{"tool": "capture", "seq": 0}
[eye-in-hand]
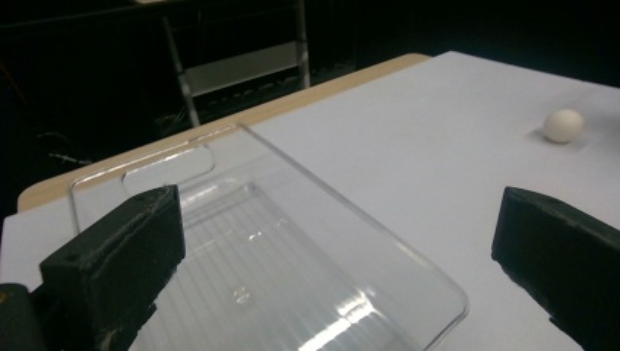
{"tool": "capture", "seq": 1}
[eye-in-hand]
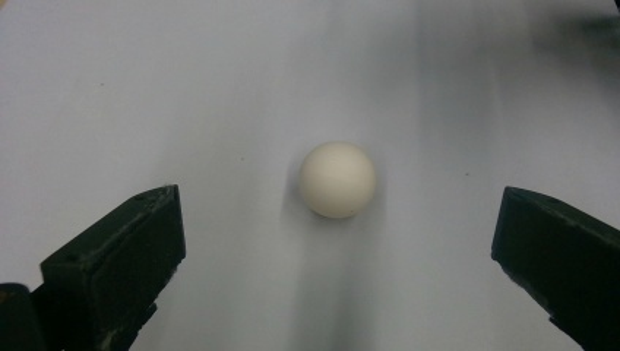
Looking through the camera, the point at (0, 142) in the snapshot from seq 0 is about 35.0 in away.
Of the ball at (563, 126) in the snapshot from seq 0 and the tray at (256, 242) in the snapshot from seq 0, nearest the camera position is the tray.
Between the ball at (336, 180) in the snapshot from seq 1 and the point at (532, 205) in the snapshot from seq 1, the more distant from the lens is the ball at (336, 180) in the snapshot from seq 1.
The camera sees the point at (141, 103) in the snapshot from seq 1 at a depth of 8.9 in.
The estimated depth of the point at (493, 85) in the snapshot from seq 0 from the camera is 21.4 in.
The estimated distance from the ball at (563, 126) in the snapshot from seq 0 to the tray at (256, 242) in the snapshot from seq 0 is 15.0 in.
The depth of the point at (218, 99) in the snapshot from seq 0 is 87.1 in.
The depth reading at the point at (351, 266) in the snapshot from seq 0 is 10.7 in.
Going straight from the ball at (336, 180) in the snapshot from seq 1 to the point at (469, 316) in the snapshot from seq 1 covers 3.7 in.
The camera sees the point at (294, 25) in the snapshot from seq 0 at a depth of 79.1 in.
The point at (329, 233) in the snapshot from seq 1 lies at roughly 7.0 in from the camera.
